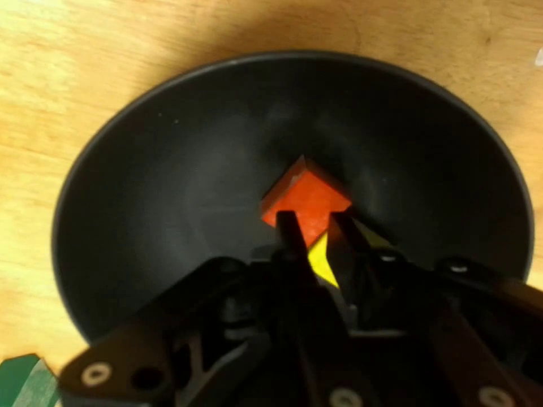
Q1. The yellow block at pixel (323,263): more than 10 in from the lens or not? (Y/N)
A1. N.

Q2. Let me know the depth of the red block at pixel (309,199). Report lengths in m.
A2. Around 0.179 m.

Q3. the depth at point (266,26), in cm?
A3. Around 16.9 cm.

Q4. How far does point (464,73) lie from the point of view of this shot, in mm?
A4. Around 181 mm.

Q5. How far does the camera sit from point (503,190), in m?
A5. Around 0.153 m.

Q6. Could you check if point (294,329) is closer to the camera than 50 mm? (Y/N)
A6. N.

